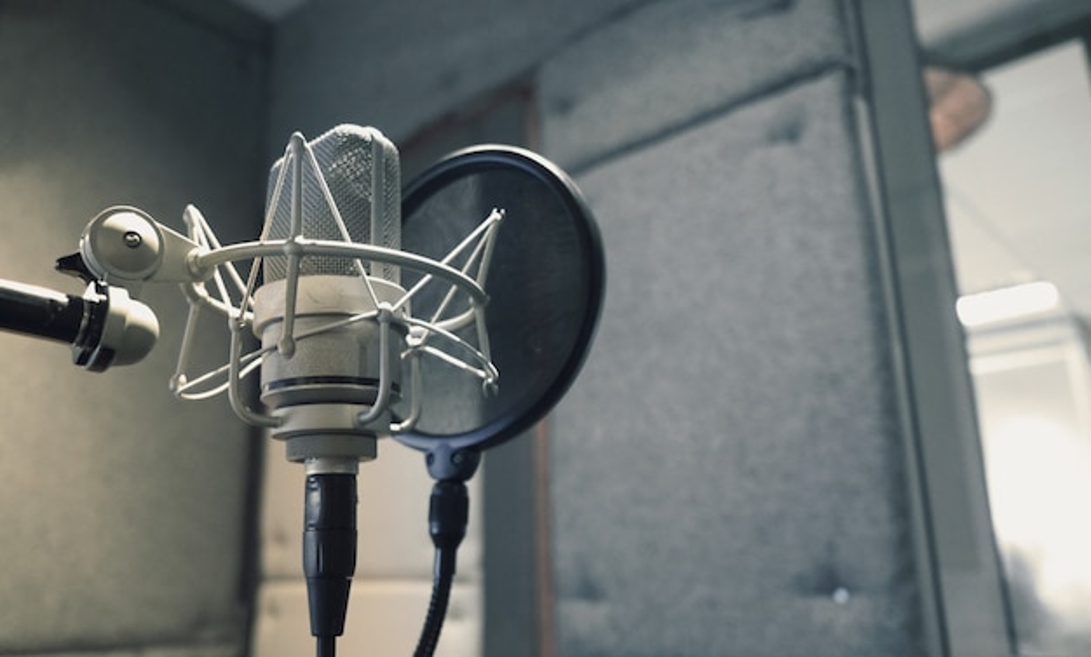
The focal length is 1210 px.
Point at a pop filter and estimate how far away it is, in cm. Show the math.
Pixel: (516, 288)
Edge pixels: (492, 445), (516, 149)
Size in pixels = √((516 − 492)² + (445 − 149)²) = 297 px
Real size ≈ 14.5 cm
Depth = focal length × real size / size in pixels = 1210 × 14.5 / 297 = 59.1 cm
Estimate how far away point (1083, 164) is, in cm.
70.6
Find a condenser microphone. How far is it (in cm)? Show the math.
Pixel: (330, 297)
Edge pixels: (326, 457), (340, 126)
Size in pixels = √((340 − 326)² + (457 − 126)²) = 331 px
Real size ≈ 13.4 cm
Depth = focal length × real size / size in pixels = 1210 × 13.4 / 331 = 49.0 cm
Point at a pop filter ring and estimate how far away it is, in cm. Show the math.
Pixel: (589, 291)
Edge pixels: (516, 434), (520, 149)
Size in pixels = √((520 − 516)² + (434 − 149)²) = 285 px
Real size ≈ 13.5 cm
Depth = focal length × real size / size in pixels = 1210 × 13.5 / 285 = 57.3 cm
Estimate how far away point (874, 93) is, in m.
0.79
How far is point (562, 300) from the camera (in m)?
0.59
